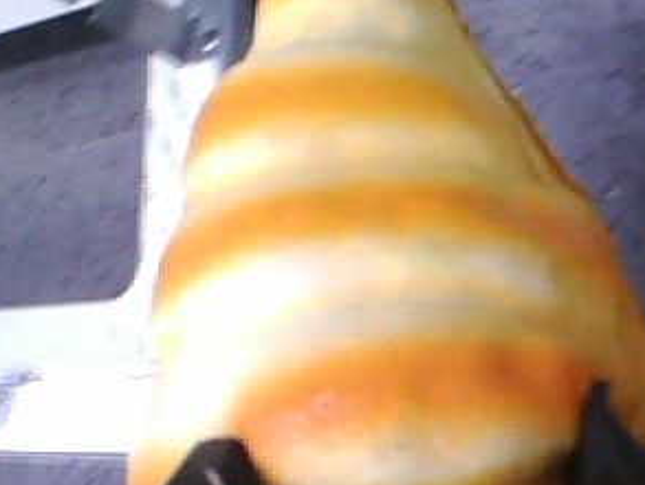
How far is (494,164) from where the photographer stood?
12.2 cm

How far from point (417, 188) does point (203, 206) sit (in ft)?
0.078

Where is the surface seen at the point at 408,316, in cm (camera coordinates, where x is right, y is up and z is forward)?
(0.8, -0.7, 10.5)

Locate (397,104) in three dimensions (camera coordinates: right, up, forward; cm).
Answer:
(0.8, 1.5, 12.0)

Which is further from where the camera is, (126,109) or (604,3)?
(126,109)

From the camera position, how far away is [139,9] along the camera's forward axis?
27.1 centimetres

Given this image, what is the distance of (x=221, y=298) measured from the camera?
0.368ft

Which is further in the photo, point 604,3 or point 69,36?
point 69,36

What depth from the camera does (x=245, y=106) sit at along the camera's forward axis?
0.122 m

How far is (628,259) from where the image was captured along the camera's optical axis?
0.769ft

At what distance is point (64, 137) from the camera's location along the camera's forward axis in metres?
0.369

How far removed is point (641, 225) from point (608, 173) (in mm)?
15

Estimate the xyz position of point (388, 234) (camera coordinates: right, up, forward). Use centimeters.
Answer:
(0.7, 0.1, 11.0)

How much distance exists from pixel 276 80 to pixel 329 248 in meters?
0.024

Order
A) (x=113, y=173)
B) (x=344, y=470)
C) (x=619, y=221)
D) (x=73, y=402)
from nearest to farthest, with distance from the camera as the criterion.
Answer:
(x=344, y=470), (x=619, y=221), (x=73, y=402), (x=113, y=173)

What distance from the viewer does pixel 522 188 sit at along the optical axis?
12.2 cm

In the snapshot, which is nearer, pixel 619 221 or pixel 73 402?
pixel 619 221

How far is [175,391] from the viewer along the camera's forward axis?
115 millimetres

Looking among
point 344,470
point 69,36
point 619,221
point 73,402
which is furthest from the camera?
point 69,36

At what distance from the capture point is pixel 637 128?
24.0 cm

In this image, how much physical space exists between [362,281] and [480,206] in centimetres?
1.7

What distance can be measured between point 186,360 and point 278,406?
1.5 centimetres

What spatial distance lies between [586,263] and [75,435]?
0.191m
